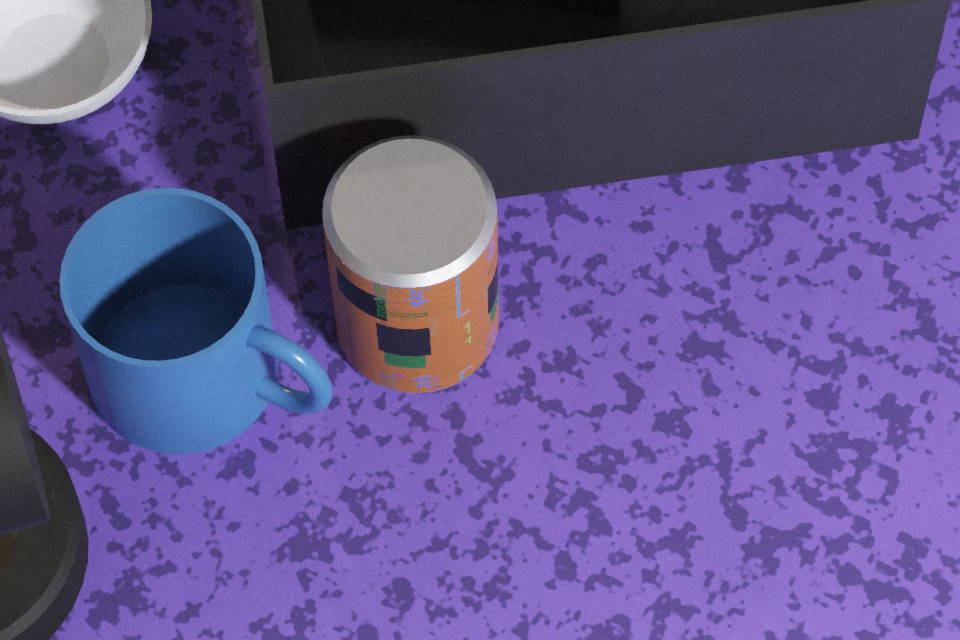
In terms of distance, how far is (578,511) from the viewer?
1274 millimetres

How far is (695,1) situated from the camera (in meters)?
1.39

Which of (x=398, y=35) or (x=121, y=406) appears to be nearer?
(x=121, y=406)

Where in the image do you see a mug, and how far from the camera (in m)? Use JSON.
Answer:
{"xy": [175, 306], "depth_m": 1.318}

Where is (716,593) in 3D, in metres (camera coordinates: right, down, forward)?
(0.103, 0.119, 1.255)

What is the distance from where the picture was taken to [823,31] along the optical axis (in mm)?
1260

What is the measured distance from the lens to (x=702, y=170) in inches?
53.22

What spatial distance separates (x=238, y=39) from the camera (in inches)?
54.66

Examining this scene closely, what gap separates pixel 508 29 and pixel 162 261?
0.691ft

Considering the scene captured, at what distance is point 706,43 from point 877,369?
0.17 m

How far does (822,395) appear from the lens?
51.09 inches

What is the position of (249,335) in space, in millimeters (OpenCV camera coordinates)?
(-98, 7, 1230)

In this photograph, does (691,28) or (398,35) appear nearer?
(691,28)

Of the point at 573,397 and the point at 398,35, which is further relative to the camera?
the point at 398,35

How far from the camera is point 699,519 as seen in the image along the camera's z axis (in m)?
1.27

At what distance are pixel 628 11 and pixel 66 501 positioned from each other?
0.37 meters

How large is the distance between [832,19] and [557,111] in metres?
0.13

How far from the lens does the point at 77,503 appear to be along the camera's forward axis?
1.24 m
